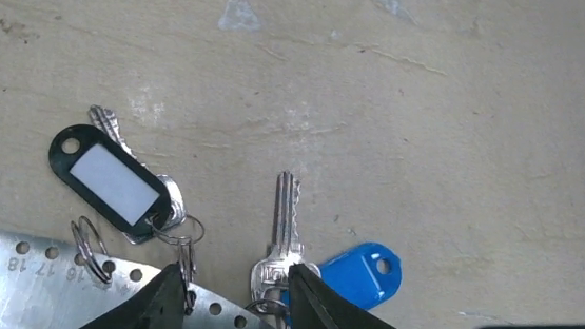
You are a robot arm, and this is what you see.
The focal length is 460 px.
Input: To widen the gap between the black-tagged key @ [123, 191] and the blue tag @ [363, 273] by moving only the black-tagged key @ [123, 191], should it be shoved left or right in the image?
Output: Left
Input: For the black-tagged key @ [123, 191] to come early in a sideways sweep across the picture, which side should the sweep start on, left or right?
Output: Left
Input: Gripper's trailing side when heading for the blue tag @ [363, 273], camera view: left or right?
Output: Left
